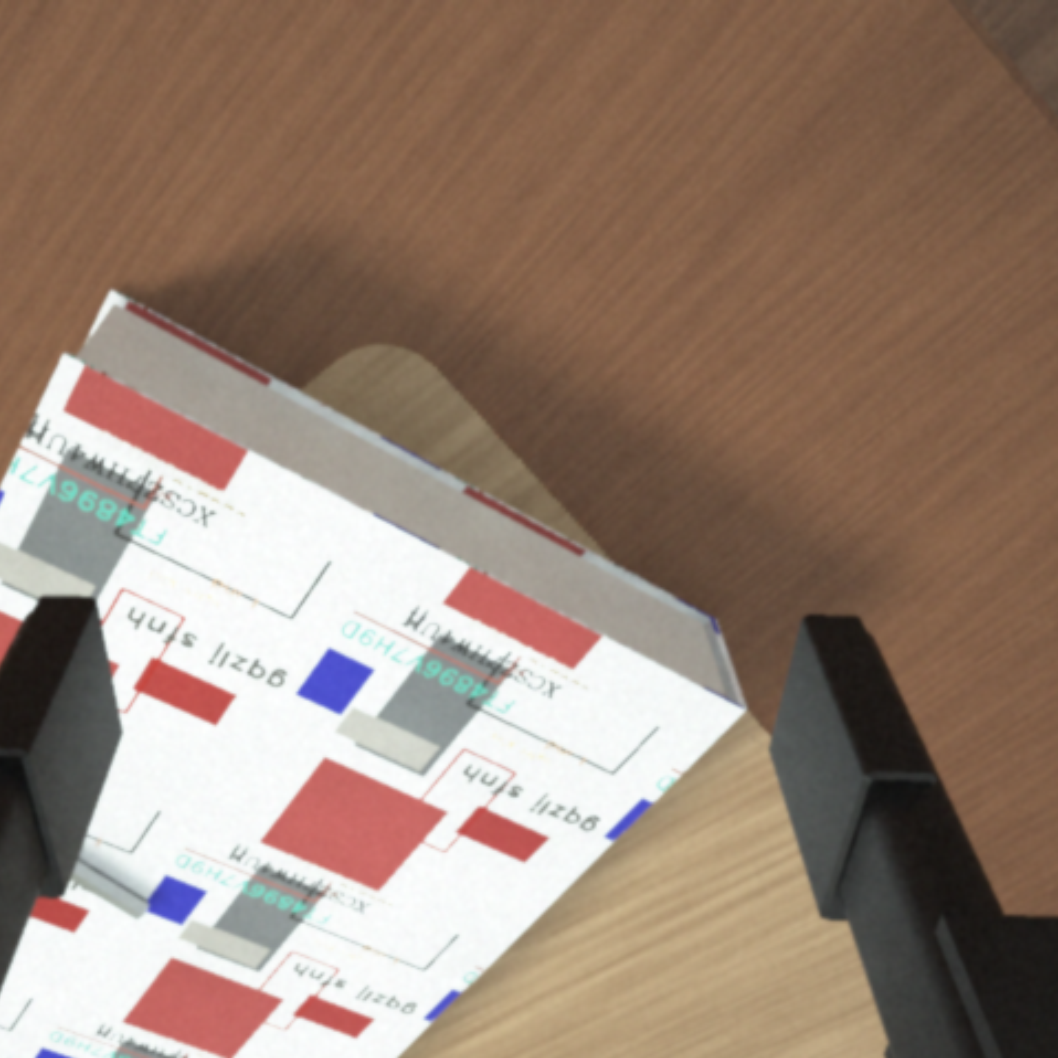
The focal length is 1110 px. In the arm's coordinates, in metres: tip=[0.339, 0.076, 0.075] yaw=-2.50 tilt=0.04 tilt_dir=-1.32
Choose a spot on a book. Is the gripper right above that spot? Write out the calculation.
Book: pixel (292, 712)
Spot straight below the gripper: (446, 348)
Gap right in the image ~ -0.030 m
Gap up in the image ~ -0.065 m
Image right, in the arm's axes = (cos(yaw), sin(yaw)) = (cos(-2.50), sin(-2.50)) = (-0.801, -0.598)
Image up, in the arm's axes = (-sin(yaw), cos(yaw)) = (0.598, -0.801)
Move = gap right * image right + gap up * image up = -0.030 * (-0.801, -0.598) + (-0.065) * (0.598, -0.801) = (-0.015, 0.070) m
Goal = tip + move = (0.339, 0.076) + (-0.015, 0.070) = (0.324, 0.146) m
Distance to move = sqrt((-0.015)**2 + 0.070**2) = 0.072 m
Lined up (within 0.02 m)? 0.072 >= 0.02, so no
